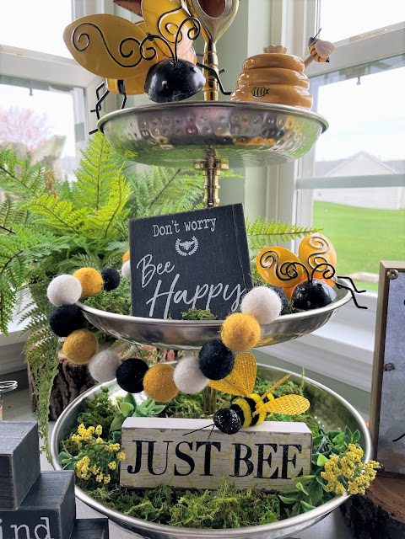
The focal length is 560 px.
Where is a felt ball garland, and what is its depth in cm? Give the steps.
Location: (160, 372)
Opposite edges: (51, 322), (251, 347)
Apparent size = √((251 − 51)² + (347 − 322)²) = 202 px
Actual size ≈ 19.5 cm
Distance = focal length × actual size ÷ apparent size = 560 × 19.5 ÷ 202 = 54.1 cm
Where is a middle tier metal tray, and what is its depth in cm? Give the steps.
Location: (208, 329)
Opposite edges: (89, 322), (350, 296)
Apparent size = √((350 − 89)² + (322 − 296)²) = 262 px
Actual size ≈ 23.6 cm
Distance = focal length × actual size ÷ apparent size = 560 × 23.6 ÷ 262 = 50.4 cm
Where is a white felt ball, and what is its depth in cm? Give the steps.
Location: (261, 304)
Opposite edges: (243, 298), (280, 310)
Apparent size = √((280 − 243)² + (310 − 298)²) = 39 px
Actual size ≈ 3.3 cm
Distance = focal length × actual size ÷ apparent size = 560 × 3.3 ÷ 39 = 47.4 cm
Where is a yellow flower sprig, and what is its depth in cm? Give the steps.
Location: (93, 455)
Opposite edges: (72, 434), (110, 480)
Apparent size = √((110 − 72)² + (480 − 434)²) = 60 px
Actual size ≈ 6.3 cm
Distance = focal length × actual size ÷ apparent size = 560 × 6.3 ÷ 60 = 58.8 cm
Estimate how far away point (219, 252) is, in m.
0.544
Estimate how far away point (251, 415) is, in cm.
56.0
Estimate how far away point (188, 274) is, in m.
0.547
